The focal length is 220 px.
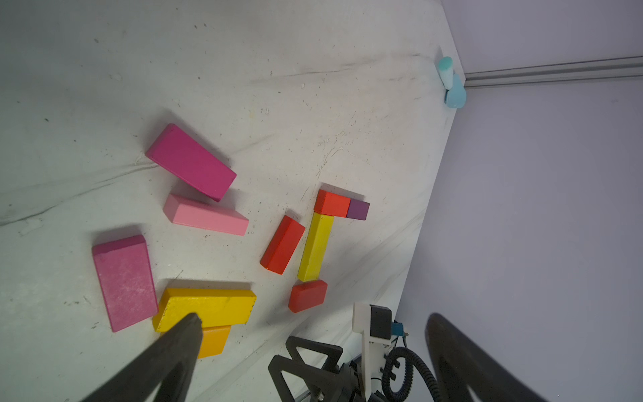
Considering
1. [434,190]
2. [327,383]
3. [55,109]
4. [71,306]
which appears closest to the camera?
[55,109]

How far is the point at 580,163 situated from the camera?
505 mm

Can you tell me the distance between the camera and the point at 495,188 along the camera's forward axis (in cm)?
59.5

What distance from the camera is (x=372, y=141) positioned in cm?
37.3

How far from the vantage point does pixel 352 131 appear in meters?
0.33

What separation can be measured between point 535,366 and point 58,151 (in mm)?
837

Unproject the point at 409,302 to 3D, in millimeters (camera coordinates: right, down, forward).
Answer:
(285, 296, 687)

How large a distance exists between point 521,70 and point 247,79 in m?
0.72

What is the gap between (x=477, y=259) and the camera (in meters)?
0.60

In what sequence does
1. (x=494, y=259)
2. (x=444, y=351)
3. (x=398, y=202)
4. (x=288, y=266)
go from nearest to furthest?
(x=444, y=351) → (x=288, y=266) → (x=398, y=202) → (x=494, y=259)

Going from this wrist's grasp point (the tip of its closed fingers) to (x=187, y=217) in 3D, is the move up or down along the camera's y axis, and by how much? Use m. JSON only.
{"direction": "up", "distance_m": 0.037}

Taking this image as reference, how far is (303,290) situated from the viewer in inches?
12.15

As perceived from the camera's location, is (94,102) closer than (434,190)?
Yes

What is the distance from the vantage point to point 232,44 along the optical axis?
0.19m

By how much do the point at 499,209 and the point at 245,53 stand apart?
678mm

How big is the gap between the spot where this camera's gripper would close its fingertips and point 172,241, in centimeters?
15.5

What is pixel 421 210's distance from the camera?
62.0cm

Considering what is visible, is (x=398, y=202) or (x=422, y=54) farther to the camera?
(x=398, y=202)

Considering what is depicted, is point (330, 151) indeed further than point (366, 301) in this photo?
No

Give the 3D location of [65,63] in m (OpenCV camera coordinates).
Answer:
(-0.143, -0.072, 0.128)

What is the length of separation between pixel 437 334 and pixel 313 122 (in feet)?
0.76

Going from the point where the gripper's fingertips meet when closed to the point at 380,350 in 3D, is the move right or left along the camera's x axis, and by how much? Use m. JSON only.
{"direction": "right", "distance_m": 0.077}

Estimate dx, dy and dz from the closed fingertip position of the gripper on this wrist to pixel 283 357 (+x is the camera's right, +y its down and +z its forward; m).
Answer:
(-0.037, 0.117, 0.158)

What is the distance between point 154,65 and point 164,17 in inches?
1.23

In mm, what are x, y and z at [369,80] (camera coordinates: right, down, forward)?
(77, -160, 327)

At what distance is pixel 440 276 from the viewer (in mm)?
646

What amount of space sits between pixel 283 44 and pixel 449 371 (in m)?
0.26
